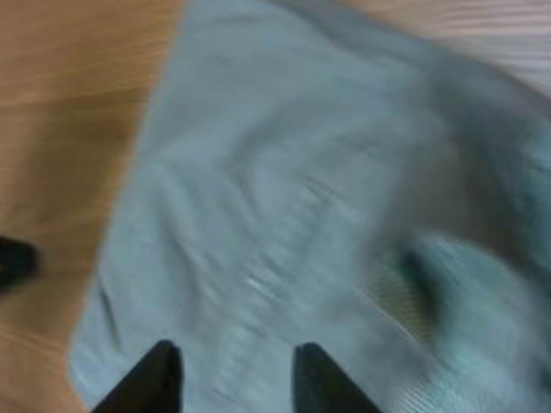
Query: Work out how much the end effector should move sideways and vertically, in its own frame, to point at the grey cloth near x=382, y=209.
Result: right: 78mm, down: 36mm
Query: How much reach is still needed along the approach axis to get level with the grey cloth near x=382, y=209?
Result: 150mm
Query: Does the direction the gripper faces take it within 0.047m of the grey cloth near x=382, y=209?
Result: nope
